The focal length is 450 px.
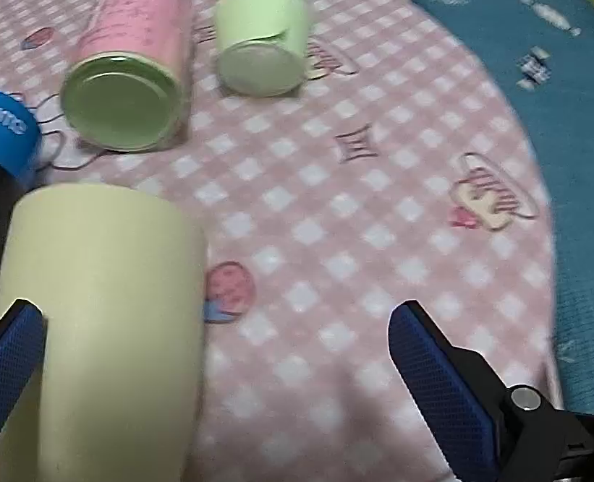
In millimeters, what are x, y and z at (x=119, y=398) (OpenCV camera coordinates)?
(-49, 47, 116)

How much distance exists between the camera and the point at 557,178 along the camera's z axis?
0.603 metres

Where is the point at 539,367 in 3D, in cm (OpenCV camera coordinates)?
(11.6, 6.2, 18.3)

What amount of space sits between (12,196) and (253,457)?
0.517 ft

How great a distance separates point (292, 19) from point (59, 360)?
0.200 meters

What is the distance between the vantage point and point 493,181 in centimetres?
23.5

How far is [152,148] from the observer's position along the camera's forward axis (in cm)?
23.7

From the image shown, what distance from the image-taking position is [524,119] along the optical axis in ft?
2.175

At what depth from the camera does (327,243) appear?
213 mm

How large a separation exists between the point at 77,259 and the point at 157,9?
15.8cm

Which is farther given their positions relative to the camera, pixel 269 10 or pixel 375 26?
pixel 375 26

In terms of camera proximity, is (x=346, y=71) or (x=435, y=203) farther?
(x=346, y=71)

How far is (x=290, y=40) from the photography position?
0.220 metres

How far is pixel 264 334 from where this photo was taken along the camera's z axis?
190mm

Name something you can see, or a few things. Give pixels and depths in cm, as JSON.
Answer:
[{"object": "small green cup", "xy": [262, 40], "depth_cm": 21.6}, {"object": "pink checked round table", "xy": [397, 221], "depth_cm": 22.0}, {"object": "pale yellow-green cup", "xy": [100, 344], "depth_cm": 11.7}]

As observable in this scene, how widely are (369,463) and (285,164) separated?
154 millimetres

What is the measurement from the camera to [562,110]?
680 millimetres

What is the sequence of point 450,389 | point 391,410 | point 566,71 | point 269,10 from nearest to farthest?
point 450,389
point 391,410
point 269,10
point 566,71
